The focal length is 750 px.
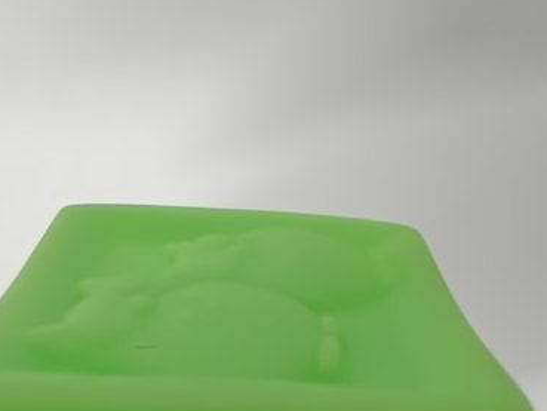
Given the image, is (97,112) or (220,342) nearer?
(220,342)

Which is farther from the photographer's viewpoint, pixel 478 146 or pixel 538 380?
pixel 538 380

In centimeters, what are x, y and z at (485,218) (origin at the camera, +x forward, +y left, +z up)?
(27.7, -7.7, -0.5)

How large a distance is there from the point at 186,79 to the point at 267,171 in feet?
0.143

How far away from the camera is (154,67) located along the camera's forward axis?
25.9 centimetres

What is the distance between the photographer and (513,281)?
11.19 inches

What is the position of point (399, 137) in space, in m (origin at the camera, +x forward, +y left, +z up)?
(0.268, -0.045, 0.024)

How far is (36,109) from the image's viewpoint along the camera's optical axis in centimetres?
26.2

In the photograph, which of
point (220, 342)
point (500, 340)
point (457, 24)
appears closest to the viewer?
point (220, 342)

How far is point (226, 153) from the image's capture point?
26.8 centimetres

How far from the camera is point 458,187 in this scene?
0.273 metres

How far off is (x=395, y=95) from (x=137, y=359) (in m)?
0.203

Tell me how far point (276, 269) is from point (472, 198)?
19.4 centimetres

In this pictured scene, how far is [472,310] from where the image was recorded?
11.30 inches

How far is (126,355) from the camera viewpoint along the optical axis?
0.252 feet

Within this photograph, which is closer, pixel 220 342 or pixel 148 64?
pixel 220 342

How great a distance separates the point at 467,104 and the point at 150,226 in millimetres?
186

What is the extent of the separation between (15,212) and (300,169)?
0.105 meters

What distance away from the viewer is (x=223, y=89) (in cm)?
26.2

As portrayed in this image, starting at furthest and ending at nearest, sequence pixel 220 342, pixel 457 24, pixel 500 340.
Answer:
1. pixel 500 340
2. pixel 457 24
3. pixel 220 342

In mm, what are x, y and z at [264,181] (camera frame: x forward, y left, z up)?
(271, 3, 9)

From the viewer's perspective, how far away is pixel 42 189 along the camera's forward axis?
0.888ft

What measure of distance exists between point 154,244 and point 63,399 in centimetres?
3.1
